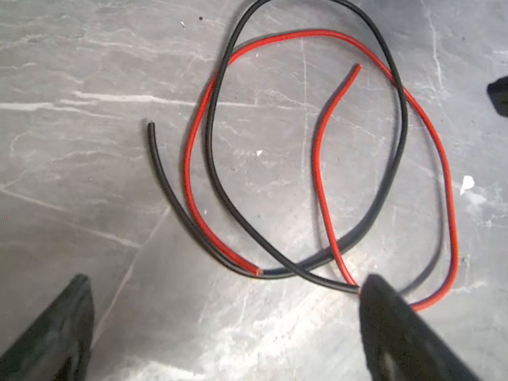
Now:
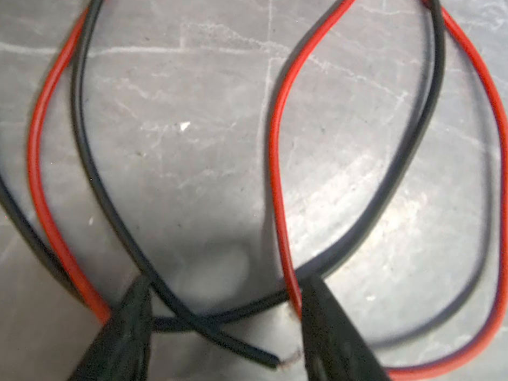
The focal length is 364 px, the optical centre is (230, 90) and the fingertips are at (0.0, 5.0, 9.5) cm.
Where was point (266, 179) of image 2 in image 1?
[312, 188]
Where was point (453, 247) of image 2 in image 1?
[418, 235]
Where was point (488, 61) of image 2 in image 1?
[432, 121]
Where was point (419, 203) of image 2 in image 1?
[396, 206]
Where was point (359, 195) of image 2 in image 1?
[362, 200]
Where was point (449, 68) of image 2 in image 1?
[409, 124]
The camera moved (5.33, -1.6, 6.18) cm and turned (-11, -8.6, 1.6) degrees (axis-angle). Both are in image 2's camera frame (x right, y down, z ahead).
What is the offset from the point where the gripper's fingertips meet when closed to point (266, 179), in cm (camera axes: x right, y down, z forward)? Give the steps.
Match in image 1: (312, 188)
Lens distortion: small
With the camera's turn undone = (312, 188) rotated by (11, 8.6, -1.6) degrees = (370, 115)
Disparity in x = 370 - 266 = 104 px
Pixels from centre = 370 - 230 = 140 px
Depth = (focal length · move right - pixels from centre · move ahead) / disparity = (364 · 5.33 - 140 · 6.18) / 104 = (1940.12 - 865.2) / 104 = 1074.92 / 104 = 10.3 cm
Right of the camera = (x - centre x) · depth / focal length = (266 - 230) · 10.3 / 364 = 1.0 cm
Down from the camera = (y - centre y) · depth / focal length = (179 - 90) · 10.3 / 364 = 2.5 cm
Offset = (right, down, depth) - fingertips = (1.0, 2.5, 10.3) - (0.0, 5.0, 9.5) = (1.0, -2.5, 0.8) cm
Would closing now pinch that exact spot? no
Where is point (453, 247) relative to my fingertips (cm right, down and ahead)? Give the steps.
Match in image 1: (418, 235)
Lens distortion: small
With the camera's turn undone = (418, 235) rotated by (11, 8.6, -1.6) degrees = (483, 162)
Disparity in y = 162 - 247 = -85 px
Pixels from centre = 162 - 90 = 72 px
Depth = (focal length · move down - pixels from centre · move ahead) / disparity = (364 · (-1.6) - 72 · 6.18) / (-85) = (-582.4 - 444.96) / (-85) = -1027.36 / (-85) = 12.1 cm
Right of the camera ≈ 7.4 cm
Down from the camera ≈ 4.9 cm
Offset = (right, down, depth) - fingertips = (7.4, 4.9, 12.1) - (0.0, 5.0, 9.5) = (7.4, -0.1, 2.6) cm
Would closing now pinch that exact spot? no
